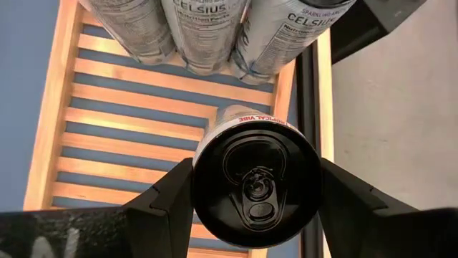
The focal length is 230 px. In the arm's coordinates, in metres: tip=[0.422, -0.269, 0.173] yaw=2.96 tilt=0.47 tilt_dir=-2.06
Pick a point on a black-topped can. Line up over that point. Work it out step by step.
Black-topped can: at (256, 183)
Going straight down, the gripper lands at: (252, 170)
Offset right in the image ~ -0.002 m
Offset up in the image ~ -0.003 m
Image right, in the arm's axes = (cos(yaw), sin(yaw)) = (cos(2.96), sin(2.96)) = (-0.984, 0.181)
Image up, in the arm's axes = (-sin(yaw), cos(yaw)) = (-0.181, -0.984)
Move = offset right * image right + offset up * image up = -0.002 * (-0.984, 0.181) + (-0.003) * (-0.181, -0.984) = (0.003, 0.003) m
Goal = tip + move = (0.422, -0.269) + (0.003, 0.003) = (0.425, -0.266) m
Length of the move = sqrt(0.003**2 + 0.003**2) = 0.004 m
Lined up to begin with (within 0.02 m)? 0.004 < 0.02, so yes
